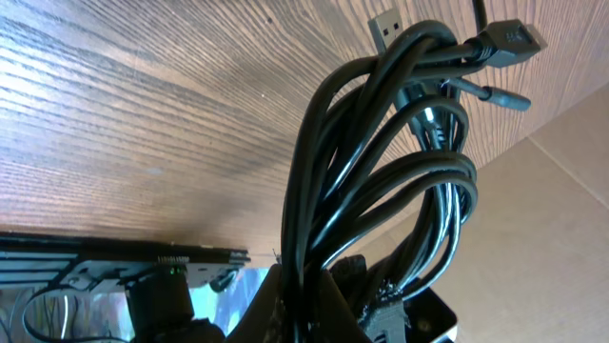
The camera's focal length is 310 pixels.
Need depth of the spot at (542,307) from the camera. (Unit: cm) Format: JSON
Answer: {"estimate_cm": 59.3}
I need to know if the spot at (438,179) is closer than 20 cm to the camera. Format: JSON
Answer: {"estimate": true}
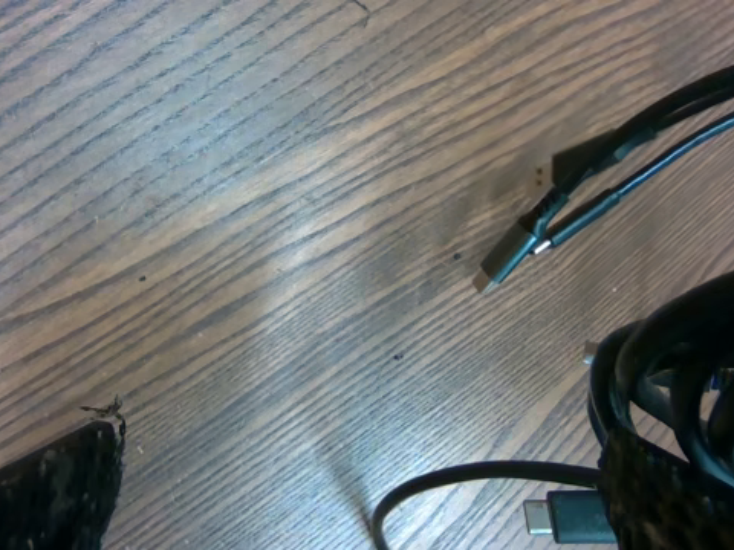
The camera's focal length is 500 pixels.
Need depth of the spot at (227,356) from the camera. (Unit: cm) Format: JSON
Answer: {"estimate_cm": 19.6}
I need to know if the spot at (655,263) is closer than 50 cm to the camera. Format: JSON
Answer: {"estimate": true}
